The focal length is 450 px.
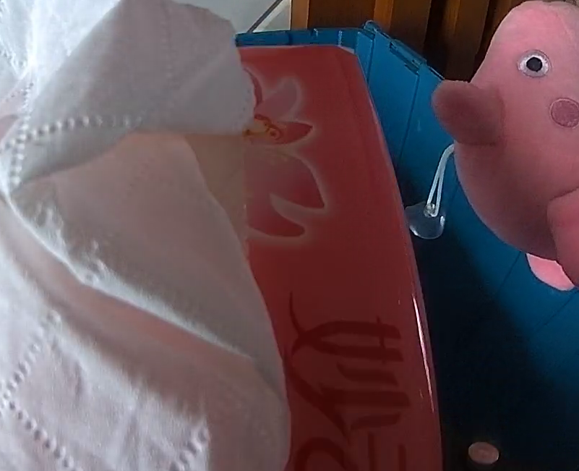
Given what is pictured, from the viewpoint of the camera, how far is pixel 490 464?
7.9 cm

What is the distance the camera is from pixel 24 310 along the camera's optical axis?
5.9cm

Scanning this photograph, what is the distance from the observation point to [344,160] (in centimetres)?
12.0

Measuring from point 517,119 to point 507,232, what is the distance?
49mm

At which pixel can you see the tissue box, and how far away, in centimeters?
(353,296), 10.1 centimeters

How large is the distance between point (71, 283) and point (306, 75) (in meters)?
0.10

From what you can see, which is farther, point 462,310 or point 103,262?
point 462,310

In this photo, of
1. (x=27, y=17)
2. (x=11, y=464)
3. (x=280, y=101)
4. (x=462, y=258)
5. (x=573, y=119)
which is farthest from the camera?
(x=462, y=258)

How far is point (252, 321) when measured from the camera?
7.1cm

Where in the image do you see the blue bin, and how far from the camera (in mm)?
[519, 333], 355 mm

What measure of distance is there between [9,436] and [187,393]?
1.21 inches

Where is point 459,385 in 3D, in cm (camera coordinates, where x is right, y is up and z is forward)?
(18.6, -15.5, 43.6)

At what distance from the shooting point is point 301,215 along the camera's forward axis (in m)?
0.11

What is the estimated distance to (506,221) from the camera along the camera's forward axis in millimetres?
182

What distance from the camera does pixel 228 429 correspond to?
2.30 inches

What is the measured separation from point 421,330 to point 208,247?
5.5 centimetres

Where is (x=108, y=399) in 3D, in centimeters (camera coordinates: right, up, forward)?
(-2.5, -2.3, 5.7)

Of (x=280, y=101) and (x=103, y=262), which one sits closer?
(x=103, y=262)

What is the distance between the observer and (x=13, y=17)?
8.3cm
